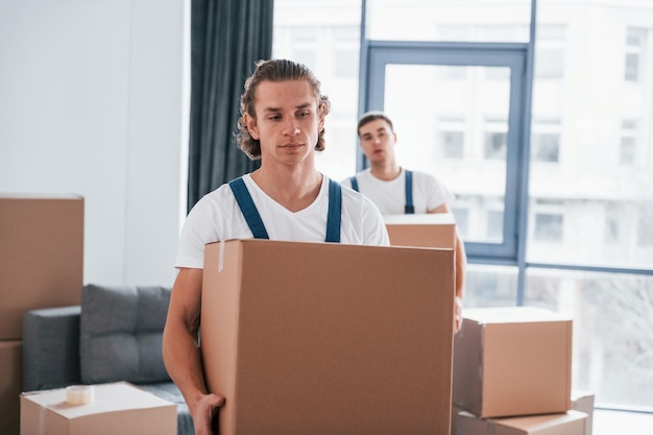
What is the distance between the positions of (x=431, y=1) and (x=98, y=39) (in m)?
1.86

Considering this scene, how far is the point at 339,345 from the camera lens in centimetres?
123

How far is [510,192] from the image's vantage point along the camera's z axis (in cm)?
482

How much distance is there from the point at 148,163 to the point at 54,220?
145 cm

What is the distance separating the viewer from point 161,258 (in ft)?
15.6

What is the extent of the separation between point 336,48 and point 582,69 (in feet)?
4.56

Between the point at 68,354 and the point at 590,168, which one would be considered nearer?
the point at 68,354

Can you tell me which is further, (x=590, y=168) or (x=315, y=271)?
(x=590, y=168)

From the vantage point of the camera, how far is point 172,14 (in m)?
4.71

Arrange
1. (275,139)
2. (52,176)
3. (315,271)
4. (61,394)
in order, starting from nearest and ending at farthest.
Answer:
(315,271) → (275,139) → (61,394) → (52,176)

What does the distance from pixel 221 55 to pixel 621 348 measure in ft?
9.09

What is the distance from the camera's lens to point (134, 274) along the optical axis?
4.77 metres

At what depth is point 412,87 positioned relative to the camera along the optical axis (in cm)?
491

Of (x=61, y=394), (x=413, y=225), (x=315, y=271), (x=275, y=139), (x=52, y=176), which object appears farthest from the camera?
(x=52, y=176)

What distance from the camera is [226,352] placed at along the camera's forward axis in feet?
4.07

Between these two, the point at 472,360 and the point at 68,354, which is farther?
the point at 68,354

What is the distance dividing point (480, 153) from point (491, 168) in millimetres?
106

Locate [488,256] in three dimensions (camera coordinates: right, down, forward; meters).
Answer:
(0.93, 0.22, 4.86)

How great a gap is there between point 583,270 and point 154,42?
2721mm

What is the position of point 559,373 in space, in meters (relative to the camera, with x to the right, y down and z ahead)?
(0.80, 0.54, 2.89)

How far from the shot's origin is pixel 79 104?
14.4 ft

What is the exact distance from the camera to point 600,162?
4.70 meters

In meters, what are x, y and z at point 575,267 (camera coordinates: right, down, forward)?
(1.40, 0.28, 4.74)
